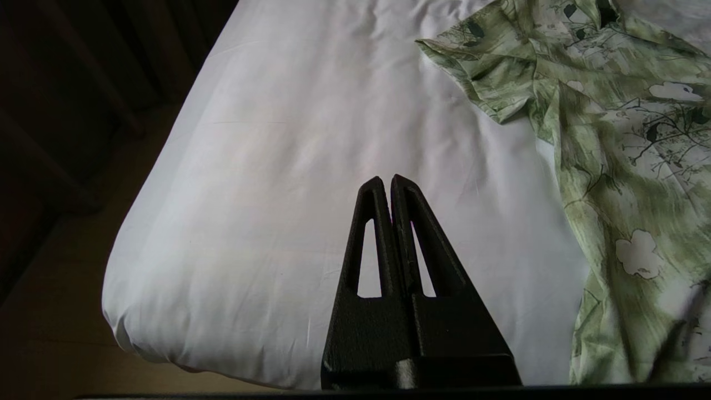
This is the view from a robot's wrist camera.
pixel (57, 221) depth from viewpoint: 1.008 m
estimated depth of the shirt near (611, 139): 0.361 m
pixel (235, 68) distance from lens: 0.417 m
closer one (pixel (459, 138), pixel (155, 133)): pixel (459, 138)
pixel (398, 72) or pixel (45, 290) in front: pixel (398, 72)
lens-to-pixel (649, 143) distance: 0.372 m
